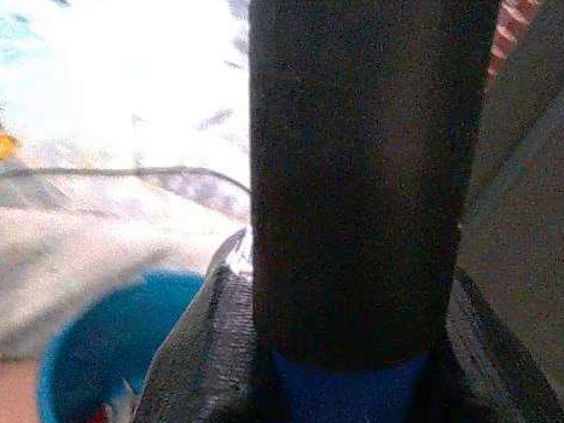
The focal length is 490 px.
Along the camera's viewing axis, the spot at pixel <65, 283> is 0.863 m out.
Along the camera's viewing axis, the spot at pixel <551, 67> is 0.569 m out.
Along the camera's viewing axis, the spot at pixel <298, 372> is 0.060 m out.
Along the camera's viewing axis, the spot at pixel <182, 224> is 1.010 m out.
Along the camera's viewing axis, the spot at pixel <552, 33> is 0.538 m out.
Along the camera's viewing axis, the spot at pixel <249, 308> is 0.064 m out.
